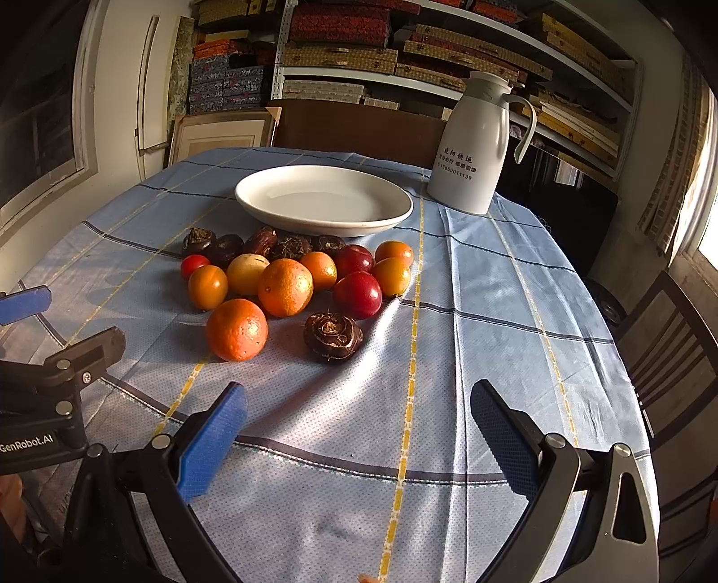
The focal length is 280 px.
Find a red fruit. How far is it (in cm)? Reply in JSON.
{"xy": [357, 294], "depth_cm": 22.1}
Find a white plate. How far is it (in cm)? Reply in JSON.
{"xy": [297, 199], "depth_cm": 39.7}
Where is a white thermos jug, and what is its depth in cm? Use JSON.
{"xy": [475, 138], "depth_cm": 40.9}
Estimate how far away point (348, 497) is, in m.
0.127
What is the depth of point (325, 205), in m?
0.389
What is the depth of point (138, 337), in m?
0.177
